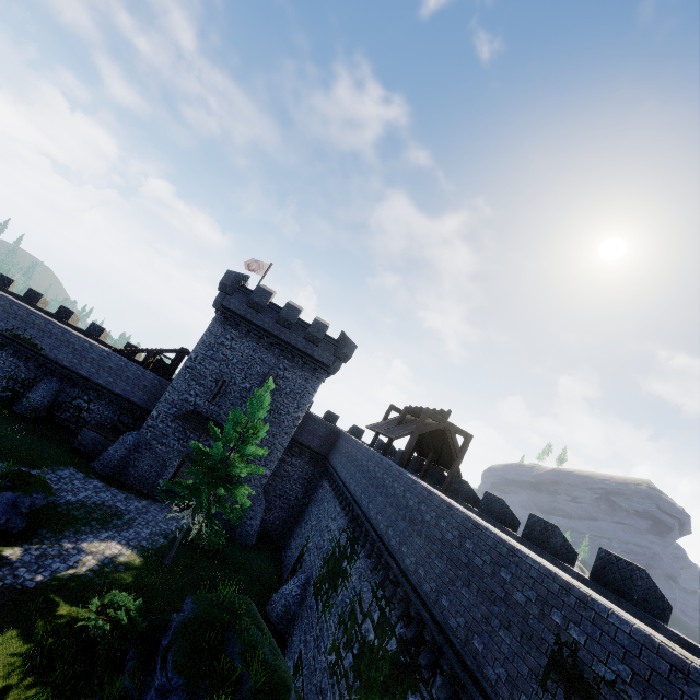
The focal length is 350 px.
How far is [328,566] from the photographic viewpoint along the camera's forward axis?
1828 cm

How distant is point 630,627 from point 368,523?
11.7m

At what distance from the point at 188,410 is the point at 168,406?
1.42 m

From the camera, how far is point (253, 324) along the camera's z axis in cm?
2734

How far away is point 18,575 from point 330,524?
1415cm

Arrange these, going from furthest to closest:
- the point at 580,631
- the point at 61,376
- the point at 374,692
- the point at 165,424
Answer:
the point at 61,376 → the point at 165,424 → the point at 374,692 → the point at 580,631

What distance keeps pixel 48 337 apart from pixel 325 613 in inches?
1127

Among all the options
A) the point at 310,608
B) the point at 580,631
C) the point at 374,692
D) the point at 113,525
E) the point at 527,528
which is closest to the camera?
the point at 580,631

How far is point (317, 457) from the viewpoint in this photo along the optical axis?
30078mm

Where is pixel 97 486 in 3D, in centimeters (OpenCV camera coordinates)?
(-1573, 850, 2184)

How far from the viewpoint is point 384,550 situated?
517 inches

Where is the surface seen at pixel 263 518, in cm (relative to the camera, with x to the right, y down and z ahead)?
(-722, 1403, 2906)

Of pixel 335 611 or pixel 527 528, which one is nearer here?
pixel 527 528

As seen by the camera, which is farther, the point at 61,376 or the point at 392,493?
the point at 61,376

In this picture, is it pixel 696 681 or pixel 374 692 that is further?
pixel 374 692

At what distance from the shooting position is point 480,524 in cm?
920

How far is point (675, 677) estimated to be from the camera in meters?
4.56

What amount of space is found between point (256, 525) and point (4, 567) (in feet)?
49.8

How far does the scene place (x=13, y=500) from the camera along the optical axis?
14547 millimetres

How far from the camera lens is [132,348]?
97.6 feet

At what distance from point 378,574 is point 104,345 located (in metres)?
31.3

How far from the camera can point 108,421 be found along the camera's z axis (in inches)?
1112

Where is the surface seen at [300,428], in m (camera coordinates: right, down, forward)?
(-4.26, 6.69, 29.95)
